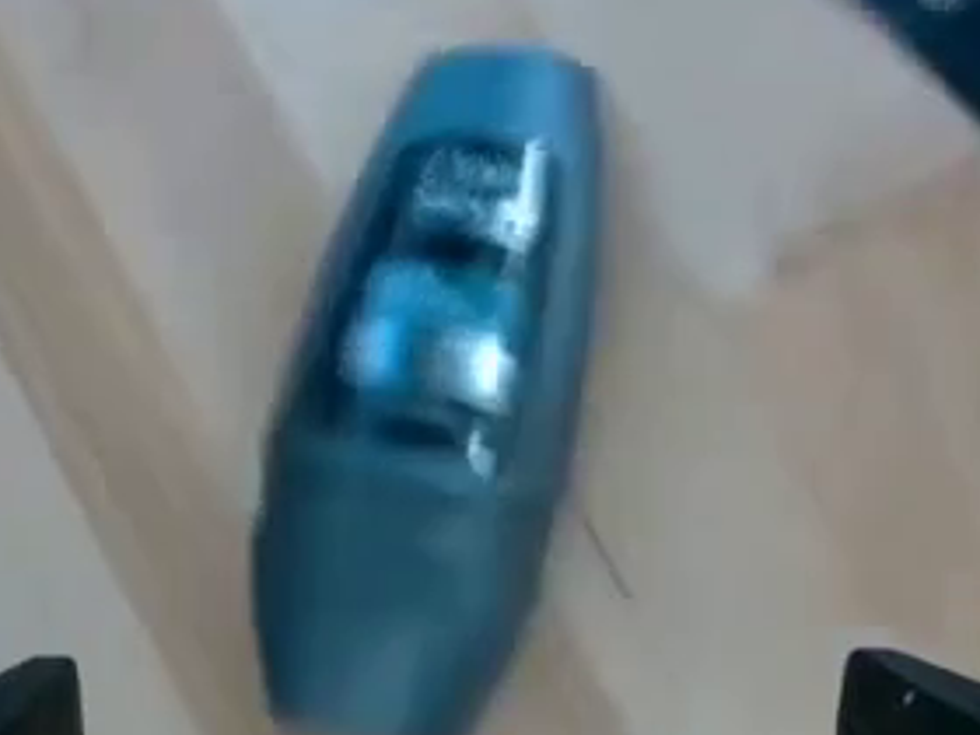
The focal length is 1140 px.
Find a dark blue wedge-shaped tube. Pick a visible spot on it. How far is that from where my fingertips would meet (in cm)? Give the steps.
Where the fingertips would meet: pixel (489, 719), depth ≈ 10.9 cm
Dark blue wedge-shaped tube: pixel (428, 407), depth ≈ 16.0 cm
Forward = object depth − fingertip depth = 16.0 − 10.9 = 5.1 cm
Right of the fingertips ≈ -0.4 cm
Down from the fingertips ≈ -3.5 cm
Straight-line distance = √(forward² + right² + down²) = √(5.1² + (-0.4)² + (-3.5)²) = 6.2 cm
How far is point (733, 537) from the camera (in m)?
0.182
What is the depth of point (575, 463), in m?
0.192
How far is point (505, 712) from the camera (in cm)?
19.8
